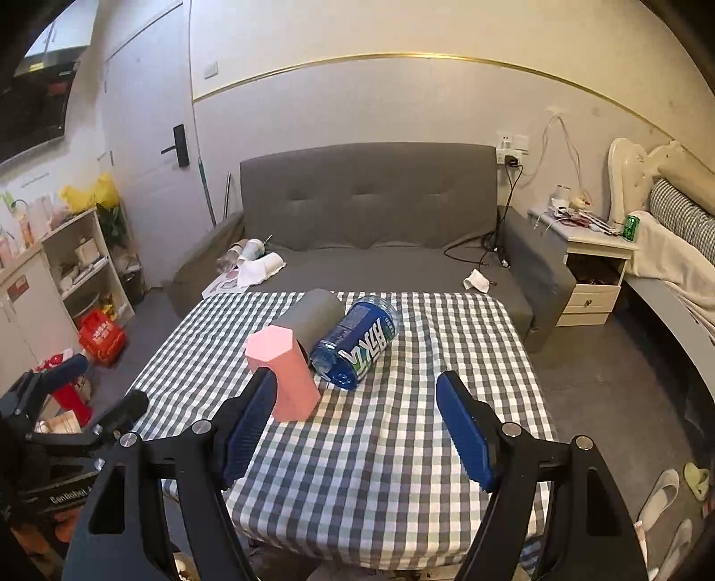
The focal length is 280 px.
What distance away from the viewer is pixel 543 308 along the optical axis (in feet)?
2.29

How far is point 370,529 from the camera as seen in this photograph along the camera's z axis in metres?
0.17

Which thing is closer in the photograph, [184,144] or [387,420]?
[387,420]

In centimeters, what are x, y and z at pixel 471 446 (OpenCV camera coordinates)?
(3.6, 4.6, 7.3)

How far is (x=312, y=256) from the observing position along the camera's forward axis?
3.669 feet

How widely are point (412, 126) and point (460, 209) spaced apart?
0.42m

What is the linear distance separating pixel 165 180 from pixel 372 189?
1.26 metres

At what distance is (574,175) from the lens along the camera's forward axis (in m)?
0.95

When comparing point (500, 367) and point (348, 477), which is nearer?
point (348, 477)

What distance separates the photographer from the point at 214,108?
1007mm

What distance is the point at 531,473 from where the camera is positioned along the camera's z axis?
0.05m

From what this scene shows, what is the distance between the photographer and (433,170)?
998mm

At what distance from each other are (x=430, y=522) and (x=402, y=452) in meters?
0.08

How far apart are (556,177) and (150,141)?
7.400ft

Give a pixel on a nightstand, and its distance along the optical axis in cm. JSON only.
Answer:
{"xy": [590, 268], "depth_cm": 96.8}

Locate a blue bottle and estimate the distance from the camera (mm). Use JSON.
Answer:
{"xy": [355, 342], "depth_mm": 294}

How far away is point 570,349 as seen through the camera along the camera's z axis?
0.92 metres

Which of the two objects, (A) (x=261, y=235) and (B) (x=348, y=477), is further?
(A) (x=261, y=235)

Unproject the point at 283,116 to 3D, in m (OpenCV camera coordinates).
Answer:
(-0.341, -0.845, 1.028)
